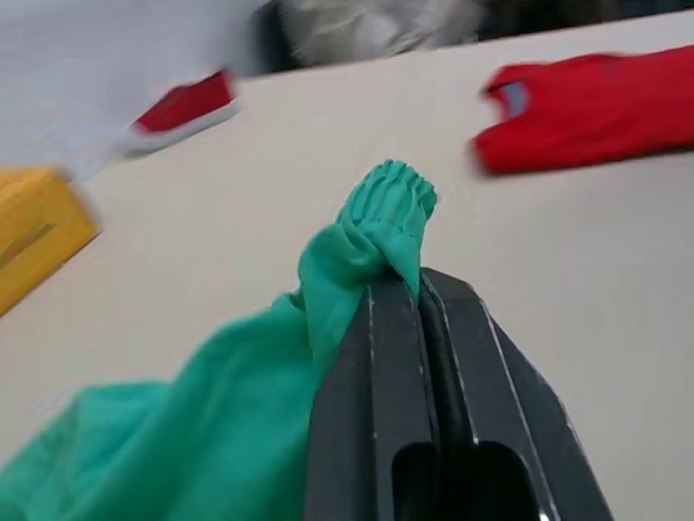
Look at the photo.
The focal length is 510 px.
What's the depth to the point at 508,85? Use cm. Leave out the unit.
53
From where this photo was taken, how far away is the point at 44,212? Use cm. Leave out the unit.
46
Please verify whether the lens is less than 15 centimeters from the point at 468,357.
Yes
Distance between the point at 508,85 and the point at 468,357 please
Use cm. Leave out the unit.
53
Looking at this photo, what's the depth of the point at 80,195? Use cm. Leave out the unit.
49
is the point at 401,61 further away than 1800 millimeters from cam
No
